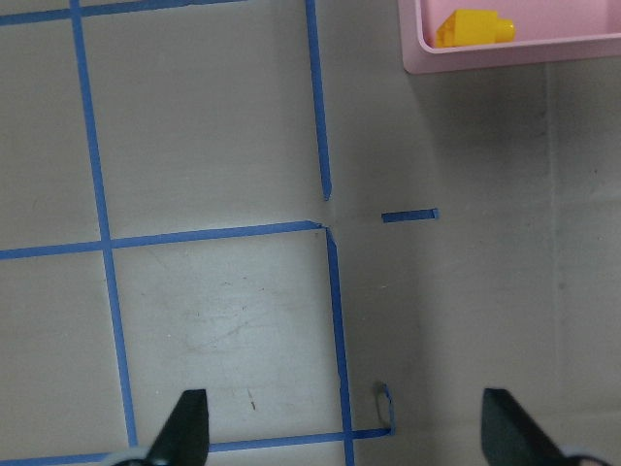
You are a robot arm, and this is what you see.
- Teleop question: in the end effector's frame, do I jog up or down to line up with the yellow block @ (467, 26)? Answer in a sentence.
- To aim directly at the yellow block @ (467, 26), the end effector must shift, in its own frame, up.
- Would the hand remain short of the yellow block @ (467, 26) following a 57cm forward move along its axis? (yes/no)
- no
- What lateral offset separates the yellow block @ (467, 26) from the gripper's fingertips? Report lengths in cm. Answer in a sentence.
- In the left-right direction, the yellow block @ (467, 26) is displaced from the claw by 12cm right.
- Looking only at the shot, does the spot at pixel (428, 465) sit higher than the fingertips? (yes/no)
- No.
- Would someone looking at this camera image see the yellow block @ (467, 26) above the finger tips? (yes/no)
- Yes.
